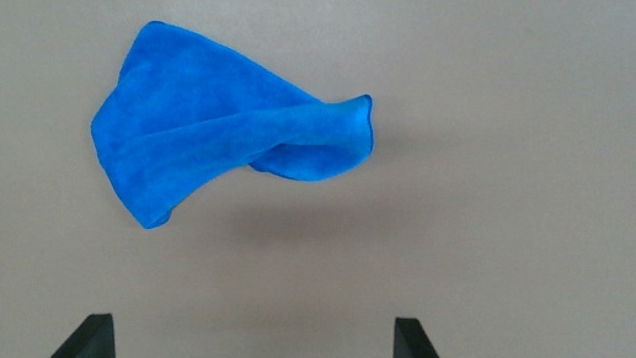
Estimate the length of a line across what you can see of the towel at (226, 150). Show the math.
Physical size ≈ 23.0 cm
Edges: (101, 105), (308, 180)
Apparent size = √((308 - 101)² + (180 - 105)²) = 220 px
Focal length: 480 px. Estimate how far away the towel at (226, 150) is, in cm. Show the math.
Distance from the camera = focal length · physical size / apparent size = 480 · 23.0 / 220 = 50.2 cm
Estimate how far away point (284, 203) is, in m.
0.527
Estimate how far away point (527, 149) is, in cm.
51.7
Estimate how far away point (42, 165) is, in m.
0.513
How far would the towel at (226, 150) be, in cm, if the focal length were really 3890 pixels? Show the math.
Distance from the camera = focal length · physical size / apparent size = 3890 · 23.0 / 220 = 406.7 cm
